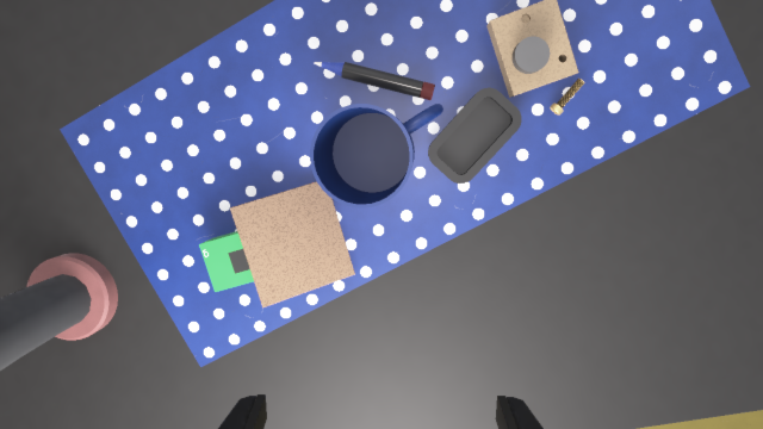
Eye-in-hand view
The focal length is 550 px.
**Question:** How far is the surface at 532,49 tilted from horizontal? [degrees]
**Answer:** 0°

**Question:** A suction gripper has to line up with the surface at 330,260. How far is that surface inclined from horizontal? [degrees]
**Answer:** 23°

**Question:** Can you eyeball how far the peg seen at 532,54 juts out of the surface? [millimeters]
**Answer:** 16 mm

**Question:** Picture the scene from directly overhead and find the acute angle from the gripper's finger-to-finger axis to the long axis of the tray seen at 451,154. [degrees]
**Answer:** 48°

